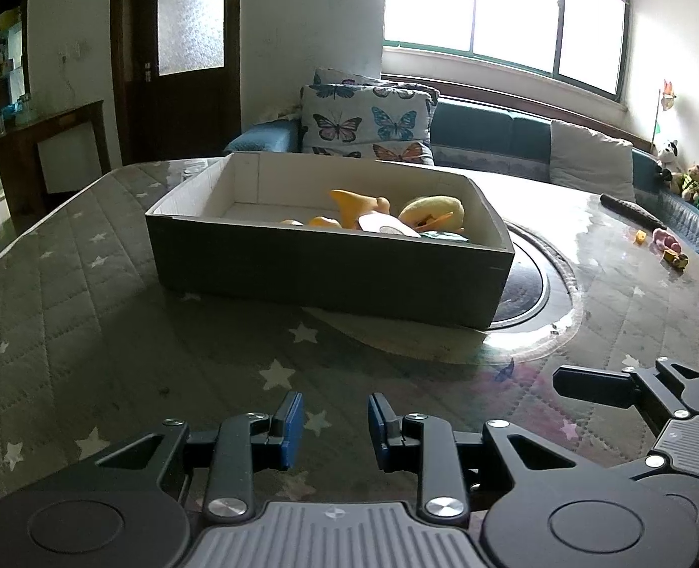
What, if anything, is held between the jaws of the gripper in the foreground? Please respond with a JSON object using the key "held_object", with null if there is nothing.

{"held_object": null}

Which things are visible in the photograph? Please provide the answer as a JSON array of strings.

["open box", "yellow objects inside the box", "quilted cover with stars", "butterfly-print pillow", "plain light-coloured cushion", "blue sofa", "window", "dark door with a glass panel", "wooden table", "small toys", "robotic gripper"]

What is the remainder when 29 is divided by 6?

The remainder is 5.

How far is the star-print table cover seen at (x=82, y=339) located from the cardboard box seen at (x=334, y=279)?

21 cm

How big is the depth gap between the spot at (x=531, y=148) and the star-print table cover seen at (x=82, y=339)?

153 cm

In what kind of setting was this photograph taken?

A living room.

Give the depth of the cardboard box seen at (x=334, y=279) relative to the camera.

27 cm

